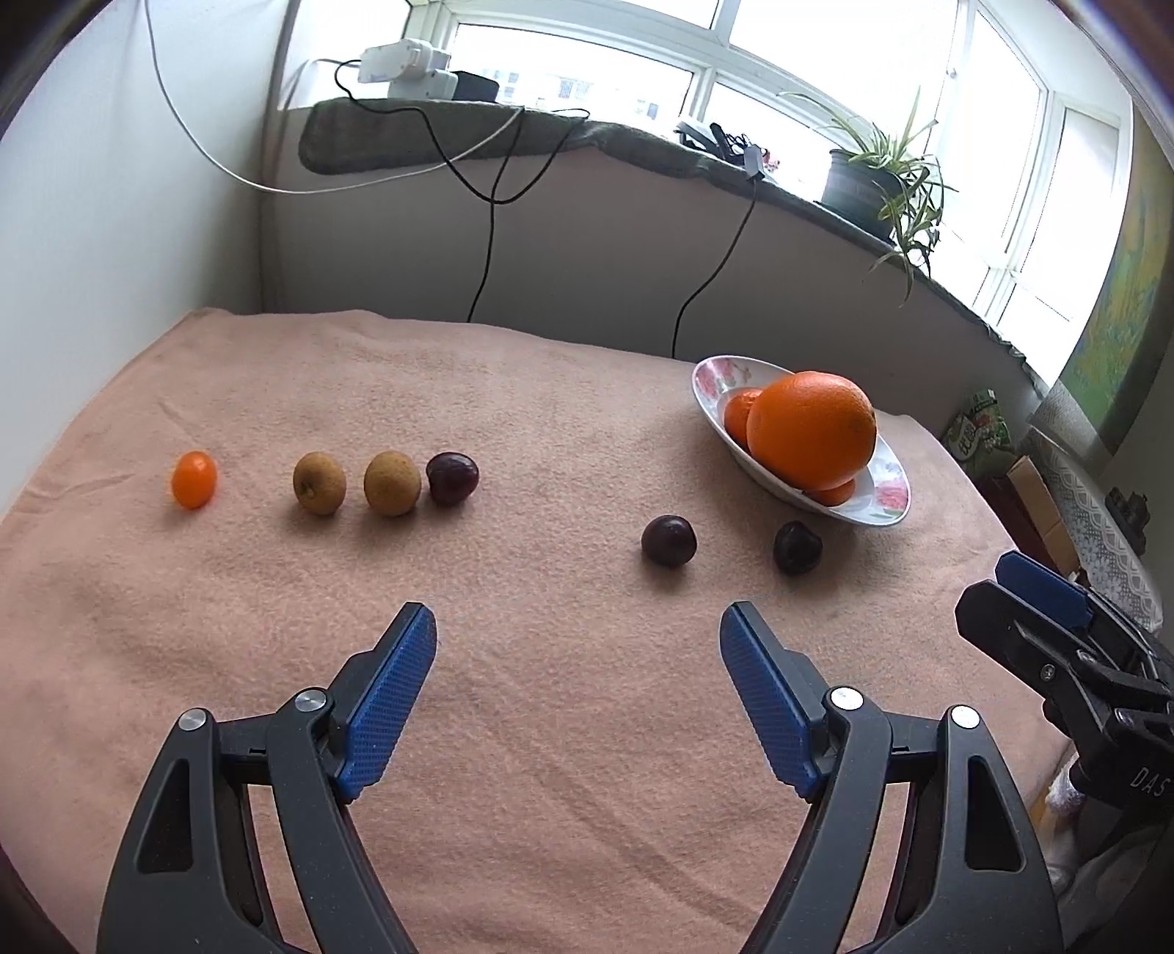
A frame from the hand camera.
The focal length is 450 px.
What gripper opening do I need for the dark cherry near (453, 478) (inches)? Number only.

0.9

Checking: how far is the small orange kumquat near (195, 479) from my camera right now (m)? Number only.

0.152

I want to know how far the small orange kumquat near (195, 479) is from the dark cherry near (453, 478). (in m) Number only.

0.128

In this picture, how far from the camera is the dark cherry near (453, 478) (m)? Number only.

0.193

